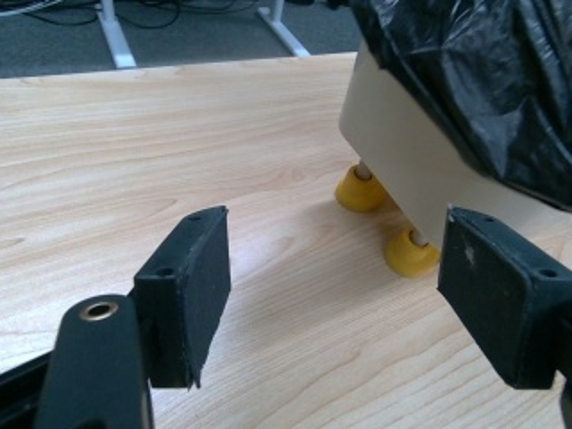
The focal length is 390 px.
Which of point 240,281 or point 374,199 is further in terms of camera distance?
point 374,199

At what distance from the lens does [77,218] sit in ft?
0.874

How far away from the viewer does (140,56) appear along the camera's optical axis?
1.504 meters

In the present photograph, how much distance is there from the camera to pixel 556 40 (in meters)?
0.078

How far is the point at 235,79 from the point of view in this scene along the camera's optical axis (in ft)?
1.344

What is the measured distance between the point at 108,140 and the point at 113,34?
143.7 cm

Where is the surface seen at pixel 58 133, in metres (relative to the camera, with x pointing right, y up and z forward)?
(-0.181, 0.065, 0.312)

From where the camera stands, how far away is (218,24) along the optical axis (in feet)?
5.919

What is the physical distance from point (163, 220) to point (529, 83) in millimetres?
245

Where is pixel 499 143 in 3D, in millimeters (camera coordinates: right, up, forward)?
(48, 16, 85)

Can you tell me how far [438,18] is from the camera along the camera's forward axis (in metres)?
0.085

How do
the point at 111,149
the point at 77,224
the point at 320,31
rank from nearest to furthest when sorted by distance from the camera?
1. the point at 77,224
2. the point at 111,149
3. the point at 320,31

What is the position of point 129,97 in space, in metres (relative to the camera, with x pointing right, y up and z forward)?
(-0.142, 0.107, 0.357)

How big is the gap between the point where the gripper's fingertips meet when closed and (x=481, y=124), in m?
0.050

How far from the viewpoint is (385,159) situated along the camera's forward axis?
0.233 metres

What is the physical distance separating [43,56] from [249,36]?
0.839m

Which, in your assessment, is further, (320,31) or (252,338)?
(320,31)

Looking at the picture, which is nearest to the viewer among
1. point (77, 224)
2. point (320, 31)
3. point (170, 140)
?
point (77, 224)

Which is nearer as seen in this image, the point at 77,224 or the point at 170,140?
the point at 77,224

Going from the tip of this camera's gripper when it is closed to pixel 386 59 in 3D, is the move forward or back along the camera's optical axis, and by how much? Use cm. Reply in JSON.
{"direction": "back", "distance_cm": 2.6}

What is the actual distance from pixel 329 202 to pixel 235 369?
15.5 cm

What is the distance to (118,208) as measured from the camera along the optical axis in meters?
0.278

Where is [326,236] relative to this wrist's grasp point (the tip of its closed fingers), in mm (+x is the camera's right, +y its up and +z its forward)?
(18, -10, 187)

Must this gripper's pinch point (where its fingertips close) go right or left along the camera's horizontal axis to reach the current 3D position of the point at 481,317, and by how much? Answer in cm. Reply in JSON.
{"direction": "right", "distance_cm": 3.0}

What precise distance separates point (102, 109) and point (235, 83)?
133 mm

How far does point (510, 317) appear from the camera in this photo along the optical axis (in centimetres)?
7.3

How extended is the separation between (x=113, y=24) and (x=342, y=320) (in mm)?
1686
